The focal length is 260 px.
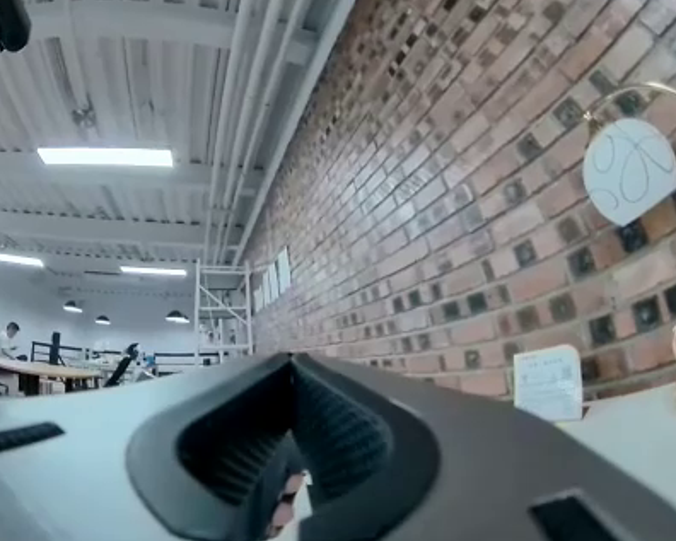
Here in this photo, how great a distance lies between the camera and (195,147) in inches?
87.98

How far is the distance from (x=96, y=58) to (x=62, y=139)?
116.6 cm

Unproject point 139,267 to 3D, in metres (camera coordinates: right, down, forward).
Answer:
(-3.367, 0.067, 3.655)

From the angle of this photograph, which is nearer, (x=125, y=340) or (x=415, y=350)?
(x=415, y=350)

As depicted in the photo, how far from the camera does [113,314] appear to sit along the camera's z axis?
3.903 meters

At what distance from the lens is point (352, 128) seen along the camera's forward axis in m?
0.996

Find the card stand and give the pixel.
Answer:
(547,381)

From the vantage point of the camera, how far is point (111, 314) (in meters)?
3.884

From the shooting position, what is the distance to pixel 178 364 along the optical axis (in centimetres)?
437.3

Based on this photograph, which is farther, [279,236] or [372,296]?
[279,236]

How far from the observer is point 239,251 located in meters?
3.846

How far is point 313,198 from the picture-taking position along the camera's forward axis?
1.378m

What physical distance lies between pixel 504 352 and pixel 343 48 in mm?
1372

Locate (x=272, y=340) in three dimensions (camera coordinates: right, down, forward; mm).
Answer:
(-529, 593, 2107)

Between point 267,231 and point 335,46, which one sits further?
point 267,231

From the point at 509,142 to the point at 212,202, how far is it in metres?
2.806

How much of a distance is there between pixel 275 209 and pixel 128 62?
1.725 metres

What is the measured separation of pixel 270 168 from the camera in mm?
2212
